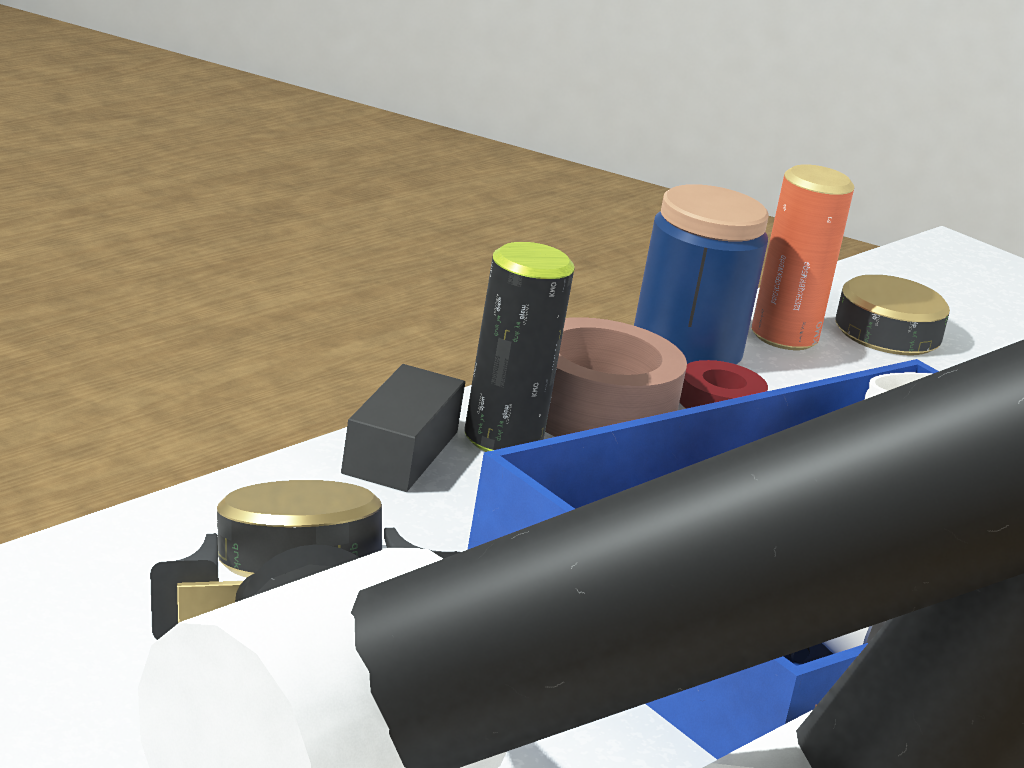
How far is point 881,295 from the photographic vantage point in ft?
5.802

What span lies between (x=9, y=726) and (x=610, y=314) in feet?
9.964

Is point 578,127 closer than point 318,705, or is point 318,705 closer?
point 318,705

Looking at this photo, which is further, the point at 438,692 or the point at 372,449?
the point at 372,449

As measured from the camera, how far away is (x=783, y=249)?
170.1cm

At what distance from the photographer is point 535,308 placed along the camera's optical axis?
1.442 m

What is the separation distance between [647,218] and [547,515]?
336.9 centimetres

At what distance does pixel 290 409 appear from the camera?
140.23 inches

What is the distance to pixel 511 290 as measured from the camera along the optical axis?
1.440m

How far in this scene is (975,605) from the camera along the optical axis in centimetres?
84.3

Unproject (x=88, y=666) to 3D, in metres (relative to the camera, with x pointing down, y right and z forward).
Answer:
(0.148, -0.222, 1.189)

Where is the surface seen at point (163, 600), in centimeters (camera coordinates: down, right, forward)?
(10.0, -16.1, 105.0)

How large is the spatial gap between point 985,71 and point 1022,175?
222mm

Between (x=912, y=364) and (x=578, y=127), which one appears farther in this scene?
(x=578, y=127)

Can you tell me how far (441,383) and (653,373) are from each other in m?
0.149

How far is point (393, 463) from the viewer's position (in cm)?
141.7

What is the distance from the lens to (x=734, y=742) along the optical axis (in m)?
1.189
